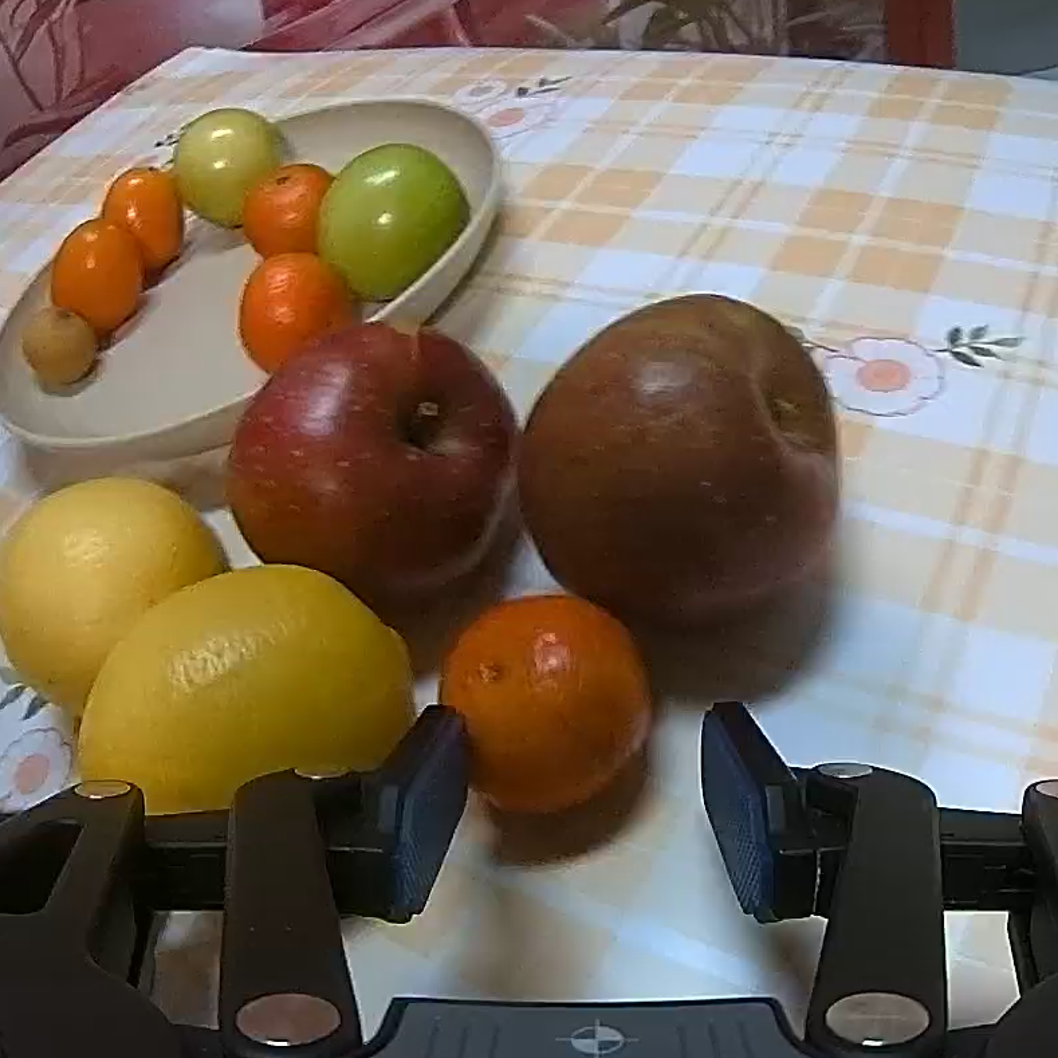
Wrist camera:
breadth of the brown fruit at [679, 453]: 0.062 m
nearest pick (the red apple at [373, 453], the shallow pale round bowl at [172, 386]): the red apple
